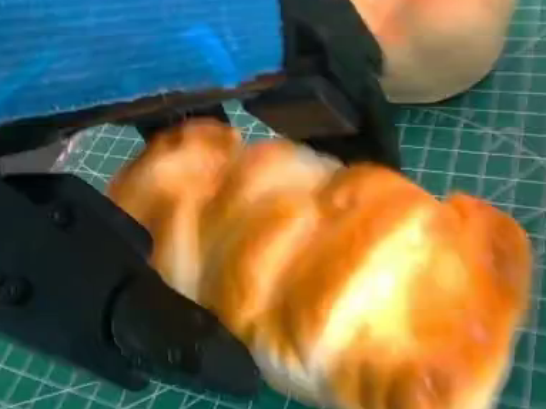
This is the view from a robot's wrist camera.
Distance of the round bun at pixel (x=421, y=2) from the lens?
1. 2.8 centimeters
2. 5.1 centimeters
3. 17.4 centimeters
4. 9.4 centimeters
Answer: 3. 17.4 centimeters
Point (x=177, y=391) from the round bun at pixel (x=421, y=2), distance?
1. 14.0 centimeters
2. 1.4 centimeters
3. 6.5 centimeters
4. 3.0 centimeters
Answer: 1. 14.0 centimeters
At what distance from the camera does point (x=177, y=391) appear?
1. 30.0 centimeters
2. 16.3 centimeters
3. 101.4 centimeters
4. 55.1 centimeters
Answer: 2. 16.3 centimeters
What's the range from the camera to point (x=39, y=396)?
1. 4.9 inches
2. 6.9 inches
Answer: 2. 6.9 inches
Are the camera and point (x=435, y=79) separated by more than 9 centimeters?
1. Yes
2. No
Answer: 1. Yes
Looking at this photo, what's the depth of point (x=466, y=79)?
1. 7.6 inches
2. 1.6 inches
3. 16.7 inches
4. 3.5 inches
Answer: 1. 7.6 inches
